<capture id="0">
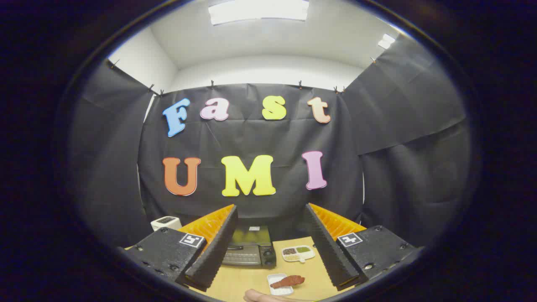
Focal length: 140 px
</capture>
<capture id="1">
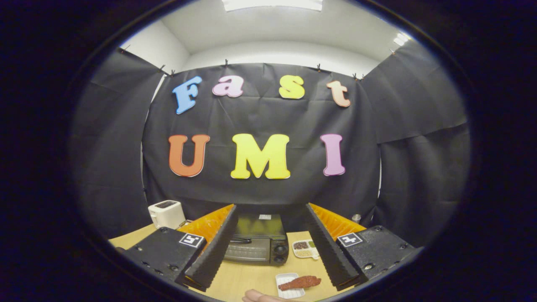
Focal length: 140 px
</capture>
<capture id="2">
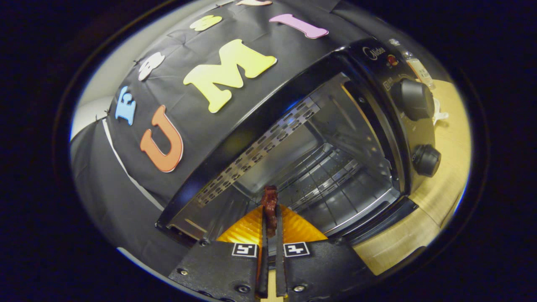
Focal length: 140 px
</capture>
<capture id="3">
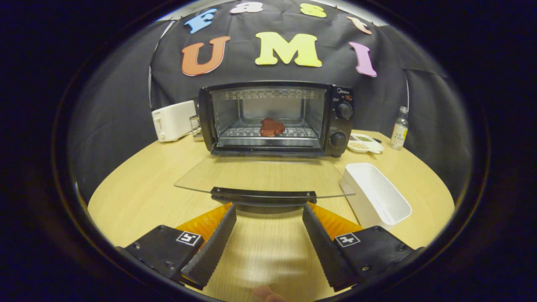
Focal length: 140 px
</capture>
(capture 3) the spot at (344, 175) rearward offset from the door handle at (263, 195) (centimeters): 7
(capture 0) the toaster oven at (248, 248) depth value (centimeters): 36
